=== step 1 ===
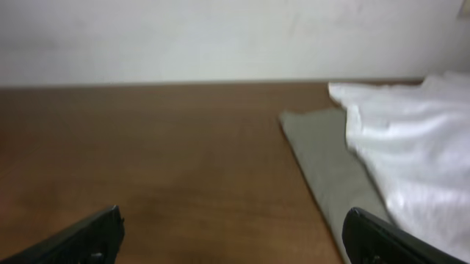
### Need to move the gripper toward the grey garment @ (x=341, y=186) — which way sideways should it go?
Right.

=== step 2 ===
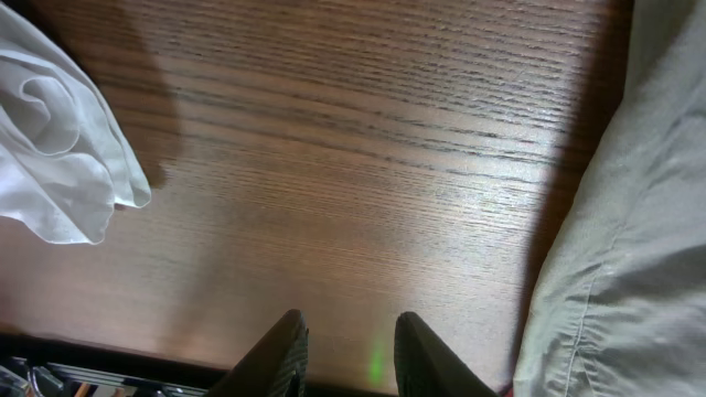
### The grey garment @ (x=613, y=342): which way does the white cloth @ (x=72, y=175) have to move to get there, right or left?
Right.

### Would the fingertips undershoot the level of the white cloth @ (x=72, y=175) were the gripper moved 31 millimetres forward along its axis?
Yes.

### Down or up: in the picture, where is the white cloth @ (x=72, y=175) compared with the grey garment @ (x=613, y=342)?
Up.

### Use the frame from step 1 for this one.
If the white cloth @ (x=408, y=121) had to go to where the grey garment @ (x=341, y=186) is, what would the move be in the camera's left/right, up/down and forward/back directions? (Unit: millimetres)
Left: 132 millimetres; down: 89 millimetres; back: 57 millimetres.

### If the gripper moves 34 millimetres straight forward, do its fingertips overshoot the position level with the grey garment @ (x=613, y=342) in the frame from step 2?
No.

